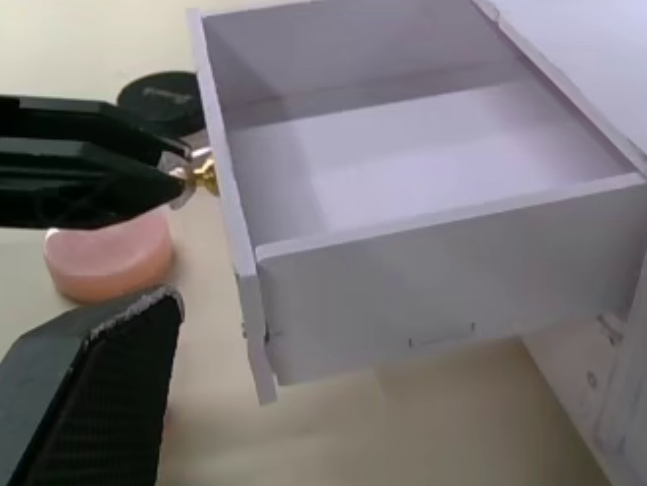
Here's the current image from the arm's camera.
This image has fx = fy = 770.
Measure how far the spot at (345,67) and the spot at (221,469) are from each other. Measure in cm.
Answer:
15.7 centimeters or so.
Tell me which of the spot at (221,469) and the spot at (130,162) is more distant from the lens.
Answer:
The spot at (221,469) is the more distant one.
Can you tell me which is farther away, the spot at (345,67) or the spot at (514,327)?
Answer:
I'd go with the spot at (345,67).
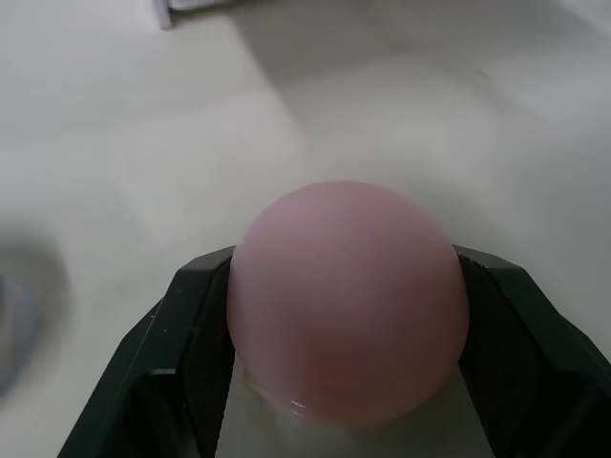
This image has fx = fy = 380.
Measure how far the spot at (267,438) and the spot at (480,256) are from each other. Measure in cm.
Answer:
6.0 centimeters or so.
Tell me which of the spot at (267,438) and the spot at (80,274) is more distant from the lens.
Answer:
The spot at (80,274) is the more distant one.
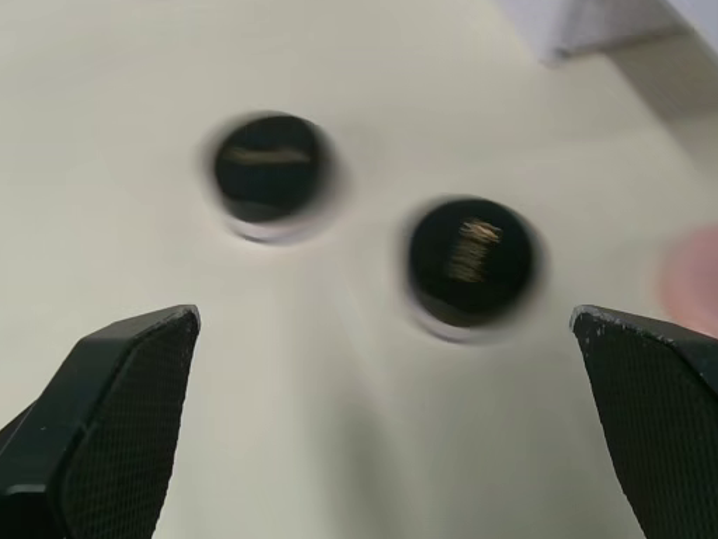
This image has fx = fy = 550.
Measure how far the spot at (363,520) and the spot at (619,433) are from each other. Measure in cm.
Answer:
10.8 centimeters or so.
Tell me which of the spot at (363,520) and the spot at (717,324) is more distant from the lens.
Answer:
The spot at (717,324) is the more distant one.
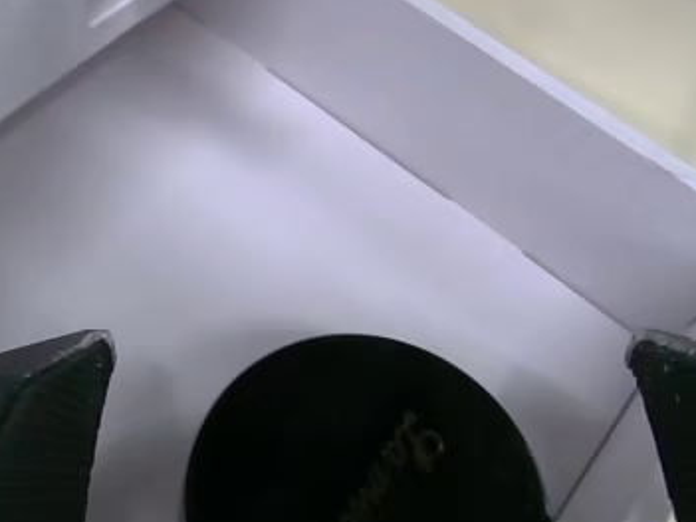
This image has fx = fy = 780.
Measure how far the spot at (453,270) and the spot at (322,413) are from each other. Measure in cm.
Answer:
7.8 centimeters or so.
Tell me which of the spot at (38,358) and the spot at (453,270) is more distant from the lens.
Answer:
The spot at (453,270) is the more distant one.
